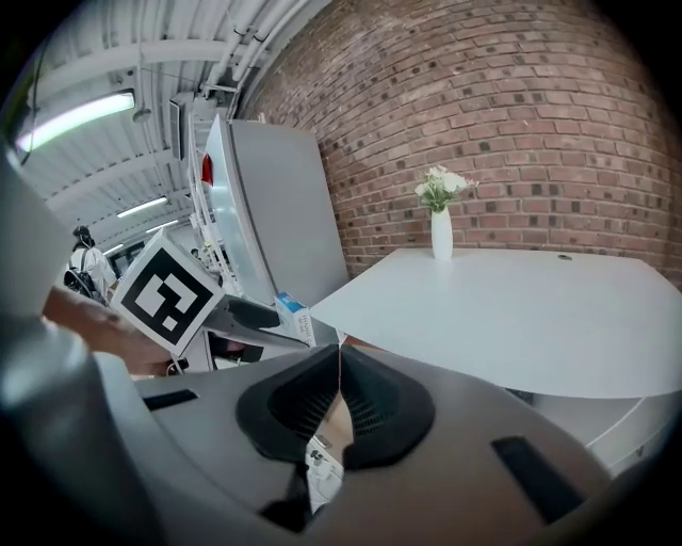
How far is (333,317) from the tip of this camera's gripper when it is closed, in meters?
0.298

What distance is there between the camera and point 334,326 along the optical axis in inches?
14.20

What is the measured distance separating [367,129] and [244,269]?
930 mm

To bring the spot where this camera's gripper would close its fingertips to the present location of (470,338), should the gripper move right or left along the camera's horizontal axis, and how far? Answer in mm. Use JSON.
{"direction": "right", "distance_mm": 232}

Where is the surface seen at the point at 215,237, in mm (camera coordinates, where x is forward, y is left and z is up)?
(894, 827, 214)

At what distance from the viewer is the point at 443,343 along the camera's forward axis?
9.28 inches

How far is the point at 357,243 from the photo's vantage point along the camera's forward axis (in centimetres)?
100.6

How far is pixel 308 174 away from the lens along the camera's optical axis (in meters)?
0.780

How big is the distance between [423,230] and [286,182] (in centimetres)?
69.0

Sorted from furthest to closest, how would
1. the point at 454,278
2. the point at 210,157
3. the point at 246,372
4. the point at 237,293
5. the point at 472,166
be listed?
the point at 237,293 → the point at 210,157 → the point at 472,166 → the point at 454,278 → the point at 246,372

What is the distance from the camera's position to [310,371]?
2.72 inches

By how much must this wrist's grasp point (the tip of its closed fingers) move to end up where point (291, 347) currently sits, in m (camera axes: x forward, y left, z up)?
(0.052, 0.046, -0.030)

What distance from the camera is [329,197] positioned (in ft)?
3.005

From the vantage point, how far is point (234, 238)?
655mm

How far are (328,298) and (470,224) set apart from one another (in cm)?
64.5

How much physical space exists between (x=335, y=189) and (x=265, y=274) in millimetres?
664

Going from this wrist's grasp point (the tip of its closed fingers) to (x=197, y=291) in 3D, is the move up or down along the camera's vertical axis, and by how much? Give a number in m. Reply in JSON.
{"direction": "up", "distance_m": 0.038}

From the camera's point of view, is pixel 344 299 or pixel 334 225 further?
pixel 334 225

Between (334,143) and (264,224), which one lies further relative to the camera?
(334,143)

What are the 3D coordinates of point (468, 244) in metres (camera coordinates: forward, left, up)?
(0.590, -0.550, 0.109)

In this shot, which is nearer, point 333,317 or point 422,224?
point 333,317

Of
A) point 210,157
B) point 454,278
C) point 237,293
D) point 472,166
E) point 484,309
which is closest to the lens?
point 484,309

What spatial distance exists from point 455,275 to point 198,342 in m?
0.573

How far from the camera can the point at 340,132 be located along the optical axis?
0.752m

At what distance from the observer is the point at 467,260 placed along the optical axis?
1.626 feet

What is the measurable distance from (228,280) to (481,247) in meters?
1.444

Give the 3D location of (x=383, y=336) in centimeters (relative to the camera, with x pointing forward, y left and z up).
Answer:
(29.6, -8.1, -13.0)
